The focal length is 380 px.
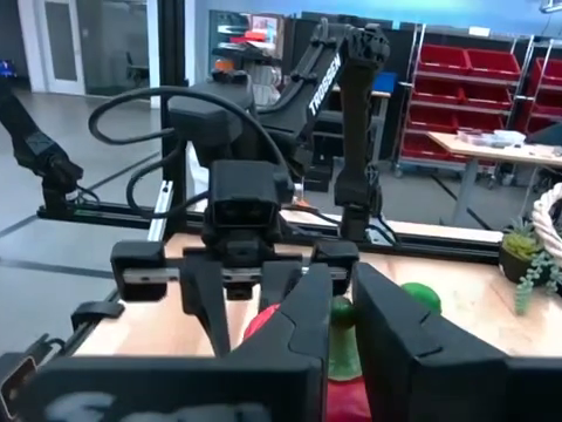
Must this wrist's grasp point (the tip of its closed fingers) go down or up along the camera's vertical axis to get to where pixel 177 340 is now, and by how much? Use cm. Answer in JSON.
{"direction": "down", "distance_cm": 14.3}

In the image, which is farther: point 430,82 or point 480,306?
point 430,82

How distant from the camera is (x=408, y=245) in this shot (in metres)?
0.75

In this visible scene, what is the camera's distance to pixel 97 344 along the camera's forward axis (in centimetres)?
46.6

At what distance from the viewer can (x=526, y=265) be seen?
0.63 metres

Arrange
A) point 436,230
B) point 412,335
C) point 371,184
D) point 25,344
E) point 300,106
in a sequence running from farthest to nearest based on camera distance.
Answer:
point 25,344 > point 436,230 > point 371,184 > point 300,106 > point 412,335

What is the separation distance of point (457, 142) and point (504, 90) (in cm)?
189.3

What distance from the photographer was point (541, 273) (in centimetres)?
61.8

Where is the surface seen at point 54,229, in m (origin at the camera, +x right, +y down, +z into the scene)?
(-1.462, 0.118, 2.511)

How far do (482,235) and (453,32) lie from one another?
3.75m

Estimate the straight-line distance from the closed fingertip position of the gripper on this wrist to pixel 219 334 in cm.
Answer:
16.4

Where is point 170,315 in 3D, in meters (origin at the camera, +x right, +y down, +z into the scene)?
(-0.150, 0.143, 0.523)

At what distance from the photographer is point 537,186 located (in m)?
3.03

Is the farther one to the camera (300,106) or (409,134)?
(409,134)

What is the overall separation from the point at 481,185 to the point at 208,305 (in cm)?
445.2

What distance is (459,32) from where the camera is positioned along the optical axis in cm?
378.8

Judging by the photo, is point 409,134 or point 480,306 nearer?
point 480,306

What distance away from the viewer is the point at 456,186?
12.880 ft

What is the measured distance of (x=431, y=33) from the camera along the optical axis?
3820mm

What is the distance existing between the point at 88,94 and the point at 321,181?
12.162 feet

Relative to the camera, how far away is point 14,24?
510.8cm

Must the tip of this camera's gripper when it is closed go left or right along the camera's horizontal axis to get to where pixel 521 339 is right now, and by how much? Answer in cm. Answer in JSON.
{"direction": "right", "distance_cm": 32.8}

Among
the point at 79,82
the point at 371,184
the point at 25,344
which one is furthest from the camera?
the point at 79,82

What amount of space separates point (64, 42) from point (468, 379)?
20.407 feet

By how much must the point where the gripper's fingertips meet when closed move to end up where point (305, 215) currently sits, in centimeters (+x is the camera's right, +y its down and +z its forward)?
(3.9, -1.0, 75.0)

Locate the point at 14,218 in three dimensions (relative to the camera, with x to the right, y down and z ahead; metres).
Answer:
(-1.767, 0.051, 2.590)

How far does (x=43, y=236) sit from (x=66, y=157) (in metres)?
1.97
